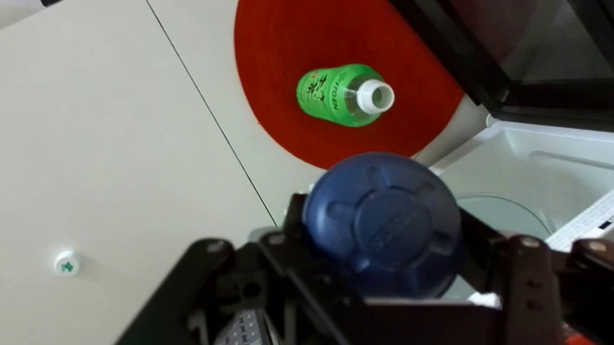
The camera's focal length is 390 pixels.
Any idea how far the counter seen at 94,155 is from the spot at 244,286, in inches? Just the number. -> 18.0
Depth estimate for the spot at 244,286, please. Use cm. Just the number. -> 11.3
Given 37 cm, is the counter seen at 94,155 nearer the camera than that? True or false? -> False.
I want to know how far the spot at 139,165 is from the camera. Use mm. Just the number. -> 507
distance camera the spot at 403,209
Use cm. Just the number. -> 13.0
